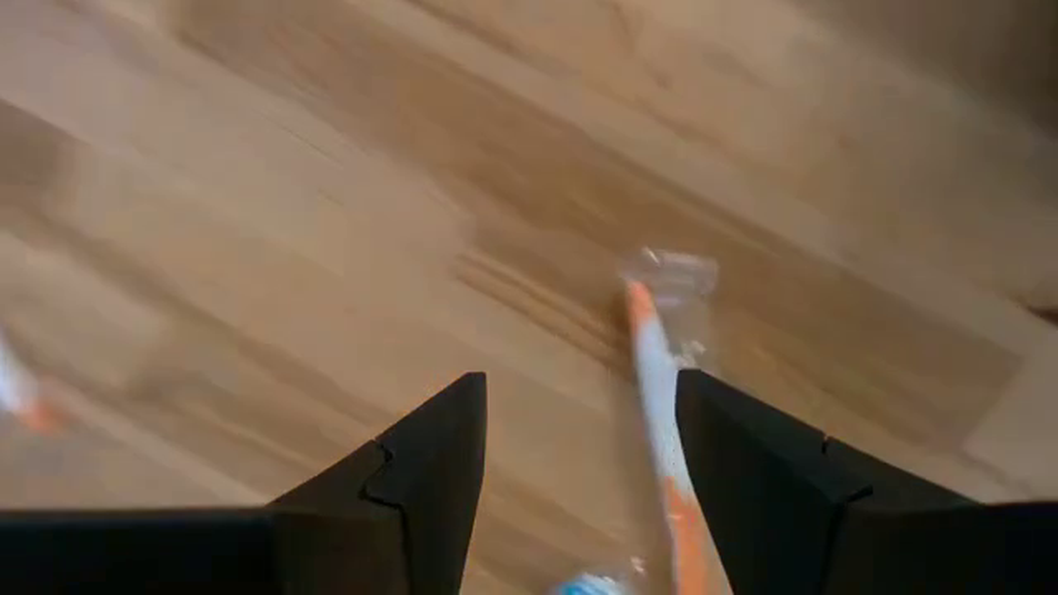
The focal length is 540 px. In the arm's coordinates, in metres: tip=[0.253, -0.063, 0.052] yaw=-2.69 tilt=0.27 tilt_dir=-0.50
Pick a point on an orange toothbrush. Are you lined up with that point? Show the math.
Orange toothbrush: pixel (657, 397)
Going straight down, the gripper lands at: (604, 326)
Error right in the image: about 0.018 m
Error up in the image: about -0.022 m
Image right, in the arm's axes = (cos(yaw), sin(yaw)) = (cos(-2.69), sin(-2.69)) = (-0.900, -0.436)
Image up, in the arm's axes = (-sin(yaw), cos(yaw)) = (0.436, -0.900)
Move = error right * image right + error up * image up = 0.018 * (-0.900, -0.436) + (-0.022) * (0.436, -0.900) = (-0.026, 0.012) m
Target = tip + move = (0.253, -0.063) + (-0.026, 0.012) = (0.227, -0.051) m
Length of the move = sqrt((-0.026)^2 + 0.012^2) = 0.029 m
Lined up (within 0.02 m)? 0.029 >= 0.02, so no
